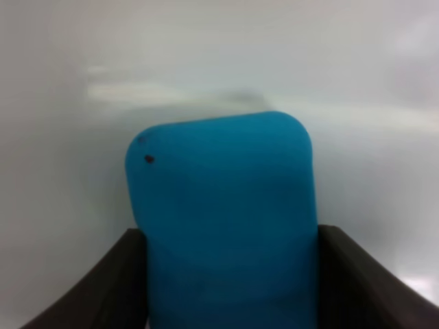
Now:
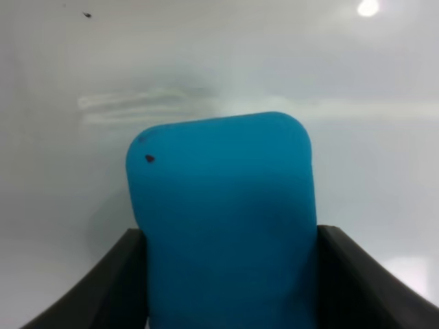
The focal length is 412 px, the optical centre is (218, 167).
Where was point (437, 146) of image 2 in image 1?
out of view
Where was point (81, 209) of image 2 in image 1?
out of view
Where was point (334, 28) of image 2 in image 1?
out of view
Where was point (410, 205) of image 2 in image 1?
out of view
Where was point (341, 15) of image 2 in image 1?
out of view
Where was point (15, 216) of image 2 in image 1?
out of view
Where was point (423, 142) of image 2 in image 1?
out of view
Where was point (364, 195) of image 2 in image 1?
out of view
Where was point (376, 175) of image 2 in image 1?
out of view
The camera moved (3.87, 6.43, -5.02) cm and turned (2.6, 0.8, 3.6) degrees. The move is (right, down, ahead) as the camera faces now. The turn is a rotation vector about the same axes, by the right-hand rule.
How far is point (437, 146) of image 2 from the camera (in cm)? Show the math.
In image 1: out of view, so can't triangulate
Depth ≈ 16.3 cm
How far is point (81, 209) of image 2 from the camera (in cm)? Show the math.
In image 1: out of view, so can't triangulate
Depth ≈ 16.3 cm
